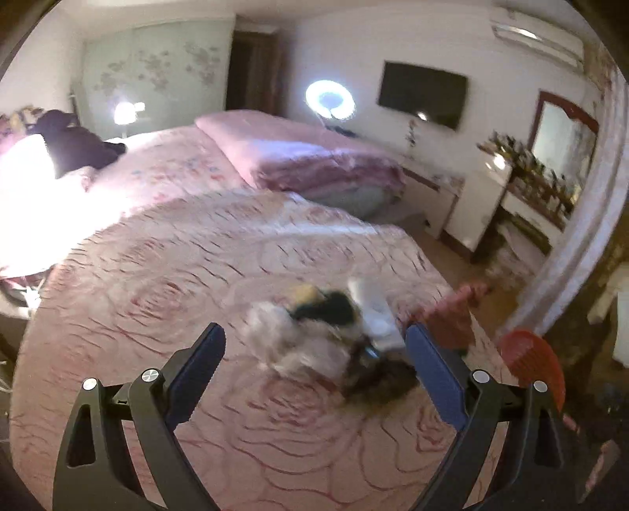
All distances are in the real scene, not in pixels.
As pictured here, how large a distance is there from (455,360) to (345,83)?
3.15 metres

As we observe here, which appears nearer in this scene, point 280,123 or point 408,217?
point 408,217

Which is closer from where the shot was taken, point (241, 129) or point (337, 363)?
point (337, 363)

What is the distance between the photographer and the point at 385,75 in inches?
71.40

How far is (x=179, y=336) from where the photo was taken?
0.20 metres

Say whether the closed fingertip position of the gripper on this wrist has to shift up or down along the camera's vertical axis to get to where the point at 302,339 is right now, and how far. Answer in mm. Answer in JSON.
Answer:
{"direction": "down", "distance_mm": 28}

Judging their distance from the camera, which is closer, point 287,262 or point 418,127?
point 287,262

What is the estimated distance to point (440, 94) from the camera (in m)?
1.50

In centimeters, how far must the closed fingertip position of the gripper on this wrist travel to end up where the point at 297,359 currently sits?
6.5

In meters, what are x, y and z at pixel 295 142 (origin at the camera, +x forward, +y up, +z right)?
(0.992, 0.533, -0.084)

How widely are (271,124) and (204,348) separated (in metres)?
1.55

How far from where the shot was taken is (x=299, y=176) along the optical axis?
0.84 metres

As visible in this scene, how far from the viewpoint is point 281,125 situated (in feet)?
4.39

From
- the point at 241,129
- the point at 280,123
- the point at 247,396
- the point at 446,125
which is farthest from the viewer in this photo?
the point at 446,125

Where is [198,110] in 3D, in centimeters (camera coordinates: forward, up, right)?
(274.4, 220.8, -170.0)

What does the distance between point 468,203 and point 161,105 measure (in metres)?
3.80

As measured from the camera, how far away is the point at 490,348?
245 millimetres

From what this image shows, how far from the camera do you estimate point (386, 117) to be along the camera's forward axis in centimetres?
211.1

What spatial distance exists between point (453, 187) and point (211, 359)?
1.80m

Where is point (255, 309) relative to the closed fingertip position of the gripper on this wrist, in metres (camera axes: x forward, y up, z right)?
(0.069, -0.006, -0.050)

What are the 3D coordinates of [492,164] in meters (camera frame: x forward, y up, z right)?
(1.148, 0.618, 1.136)

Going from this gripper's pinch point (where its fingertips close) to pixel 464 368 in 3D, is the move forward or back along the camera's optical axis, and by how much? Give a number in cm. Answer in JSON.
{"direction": "back", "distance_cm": 6.0}

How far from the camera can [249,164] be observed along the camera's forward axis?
79.2 centimetres

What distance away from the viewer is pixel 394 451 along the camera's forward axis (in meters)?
0.15

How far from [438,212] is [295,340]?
1747 millimetres

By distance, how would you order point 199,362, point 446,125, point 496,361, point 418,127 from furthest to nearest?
point 418,127, point 446,125, point 496,361, point 199,362

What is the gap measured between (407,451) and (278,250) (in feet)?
0.94
